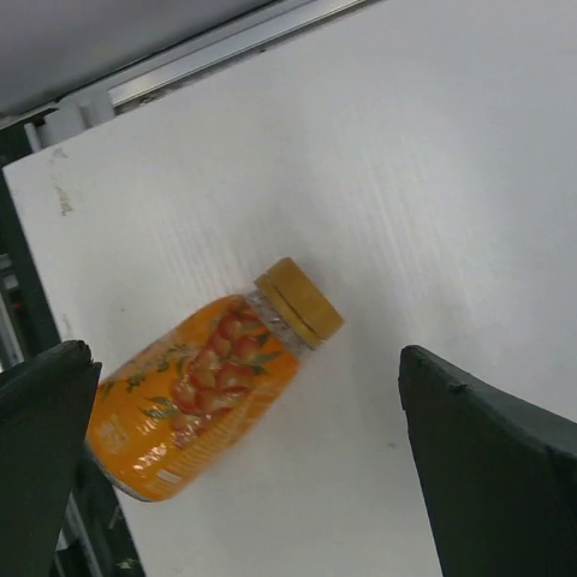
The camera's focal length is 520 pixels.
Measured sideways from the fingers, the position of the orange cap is 1.0 inches right.
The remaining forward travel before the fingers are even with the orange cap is 2.0 inches.
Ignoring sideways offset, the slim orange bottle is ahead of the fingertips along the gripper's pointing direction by 0.6 inches.
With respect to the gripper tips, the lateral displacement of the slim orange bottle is 1.1 inches left.
